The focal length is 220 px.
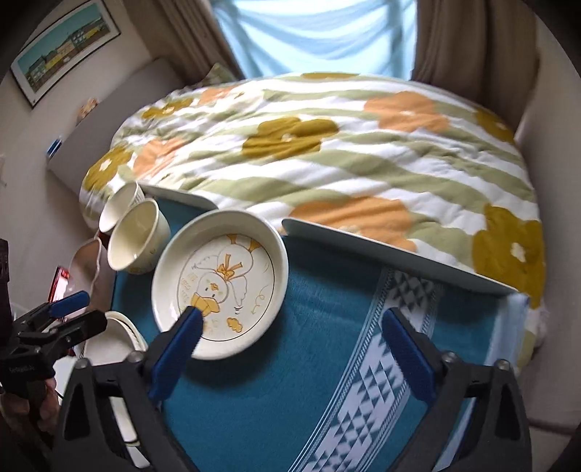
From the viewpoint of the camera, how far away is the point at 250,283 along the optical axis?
23.2 cm

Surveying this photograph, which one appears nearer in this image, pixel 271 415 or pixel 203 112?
pixel 271 415

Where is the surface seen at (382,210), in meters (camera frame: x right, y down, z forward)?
(0.197, -0.080, 0.447)

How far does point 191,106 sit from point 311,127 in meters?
0.771

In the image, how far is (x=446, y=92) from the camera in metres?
0.594

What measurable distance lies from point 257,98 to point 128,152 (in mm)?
669

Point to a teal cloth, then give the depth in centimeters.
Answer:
[326, 381], 17.8 centimeters

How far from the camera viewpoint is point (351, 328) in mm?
196

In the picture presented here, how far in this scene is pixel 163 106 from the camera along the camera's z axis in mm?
989

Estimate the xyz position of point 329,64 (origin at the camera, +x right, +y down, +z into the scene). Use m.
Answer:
(0.220, -1.053, 0.948)

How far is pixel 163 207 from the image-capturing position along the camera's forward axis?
0.344m

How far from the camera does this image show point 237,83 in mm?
985

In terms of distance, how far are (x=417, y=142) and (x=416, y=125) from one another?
0.301ft

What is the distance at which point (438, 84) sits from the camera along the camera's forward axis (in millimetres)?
643

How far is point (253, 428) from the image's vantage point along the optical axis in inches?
6.53

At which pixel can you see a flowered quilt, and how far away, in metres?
(345, 152), 0.520 metres

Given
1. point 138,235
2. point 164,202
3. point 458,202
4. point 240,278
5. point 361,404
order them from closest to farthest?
point 361,404, point 240,278, point 138,235, point 164,202, point 458,202

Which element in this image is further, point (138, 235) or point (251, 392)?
point (138, 235)

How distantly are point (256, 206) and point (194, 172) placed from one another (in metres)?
0.303
